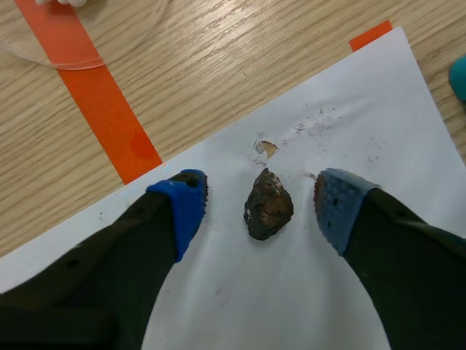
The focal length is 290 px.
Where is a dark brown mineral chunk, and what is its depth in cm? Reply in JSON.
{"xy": [269, 204], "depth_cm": 10.8}
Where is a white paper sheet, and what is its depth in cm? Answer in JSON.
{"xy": [365, 118], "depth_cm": 12.4}
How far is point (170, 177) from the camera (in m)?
0.127
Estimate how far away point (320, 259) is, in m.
0.130
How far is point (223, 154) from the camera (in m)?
0.126
